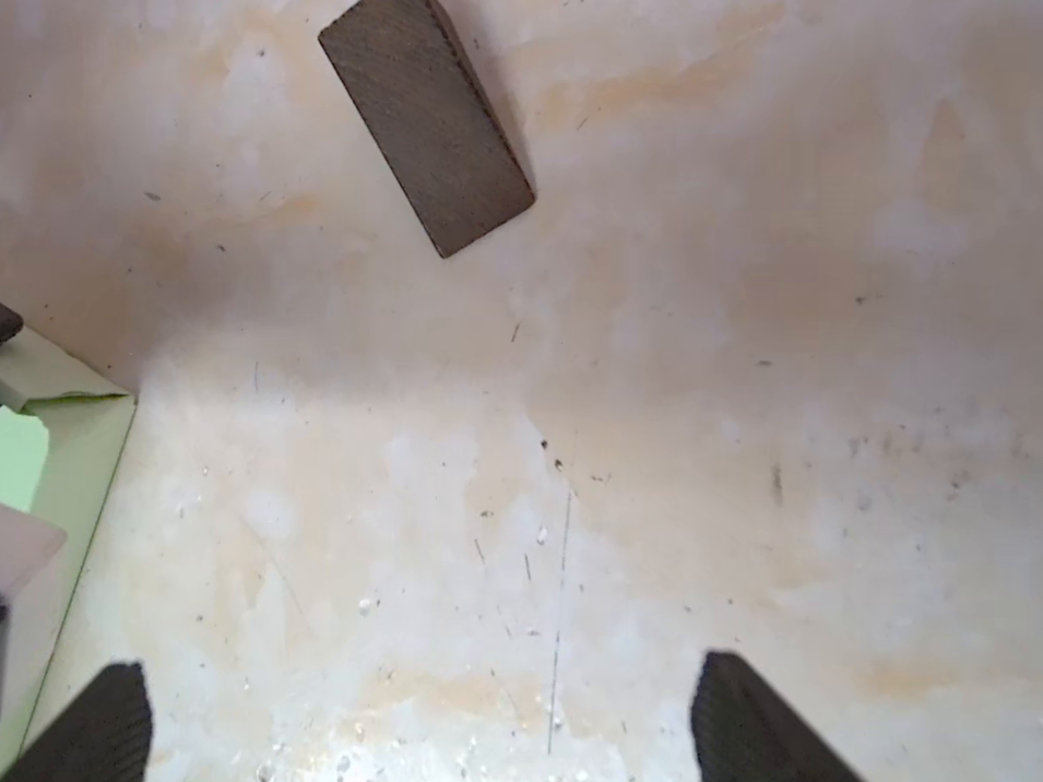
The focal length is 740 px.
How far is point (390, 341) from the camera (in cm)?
20.4
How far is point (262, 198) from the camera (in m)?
0.23
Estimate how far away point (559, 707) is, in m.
0.18
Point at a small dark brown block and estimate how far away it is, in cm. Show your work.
Location: (395, 50)
Edge pixels: (374, 140), (479, 82)
Size in pixels = √((479 − 374)² + (140 − 82)²) = 120 px
True size ≈ 3.0 cm
Distance from the camera = focal length × true size / size in pixels = 740 × 3.0 / 120 = 18.5 cm
